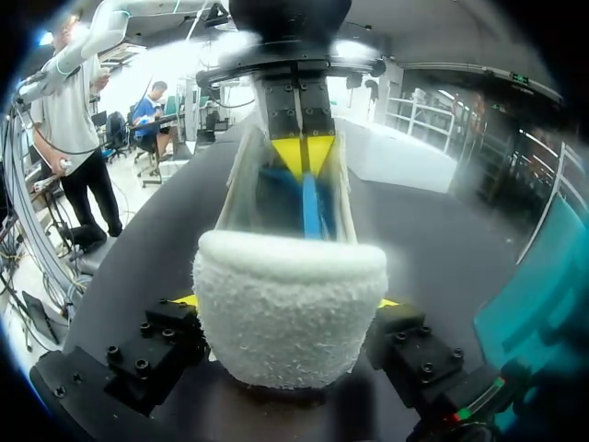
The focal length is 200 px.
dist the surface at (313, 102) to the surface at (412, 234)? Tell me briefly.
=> Estimated: 21.5 centimeters.
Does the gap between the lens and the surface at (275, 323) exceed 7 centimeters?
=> no
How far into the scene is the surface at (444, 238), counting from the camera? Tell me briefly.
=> Maybe 22.9 centimeters.
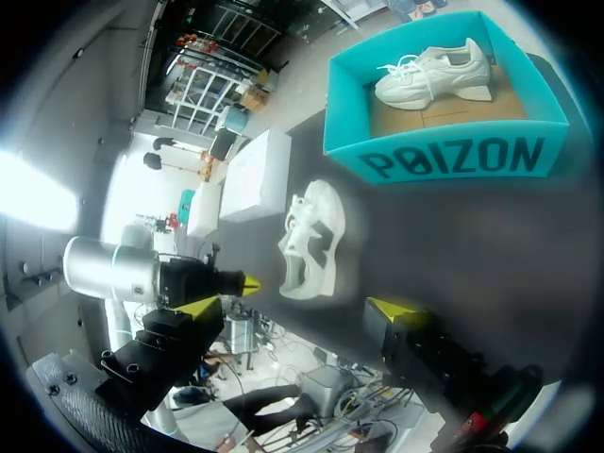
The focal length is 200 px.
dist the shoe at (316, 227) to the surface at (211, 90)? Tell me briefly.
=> Estimated: 435.2 centimeters.
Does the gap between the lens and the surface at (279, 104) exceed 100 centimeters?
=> yes
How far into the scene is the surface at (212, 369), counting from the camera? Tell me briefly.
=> Maybe 193.1 centimeters.
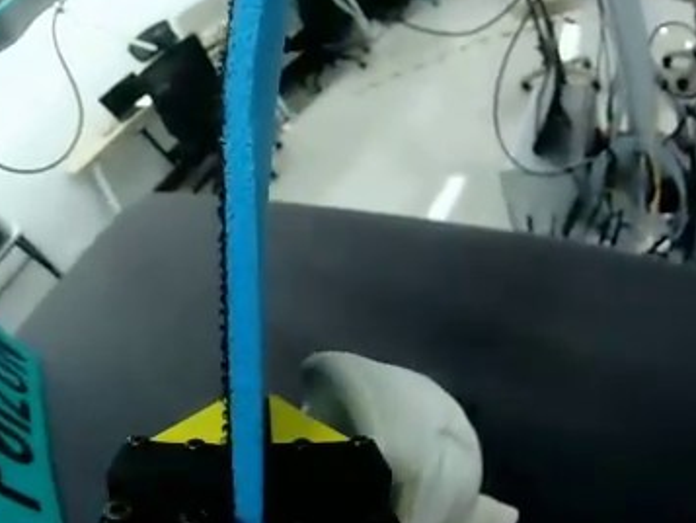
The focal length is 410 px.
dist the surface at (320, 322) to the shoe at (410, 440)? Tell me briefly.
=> Estimated: 19.4 centimeters.
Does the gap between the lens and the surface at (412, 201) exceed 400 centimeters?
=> no
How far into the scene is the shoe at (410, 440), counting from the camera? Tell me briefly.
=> Maybe 11.5 centimeters.
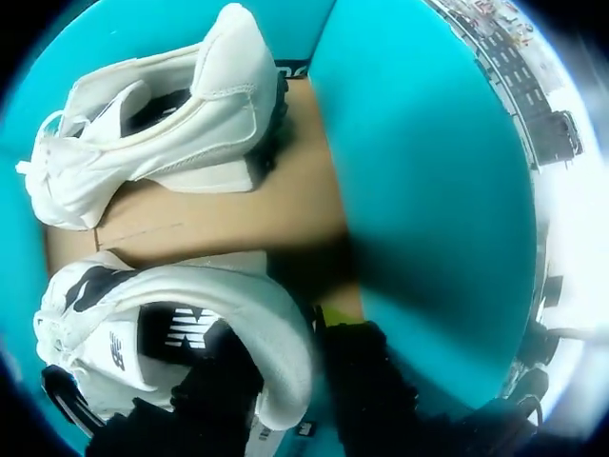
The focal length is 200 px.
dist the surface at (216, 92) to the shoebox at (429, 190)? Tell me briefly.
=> Estimated: 10.0 centimeters.
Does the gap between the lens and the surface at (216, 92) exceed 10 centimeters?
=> no
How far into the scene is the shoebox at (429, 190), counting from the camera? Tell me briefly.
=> Maybe 7.6 centimeters.
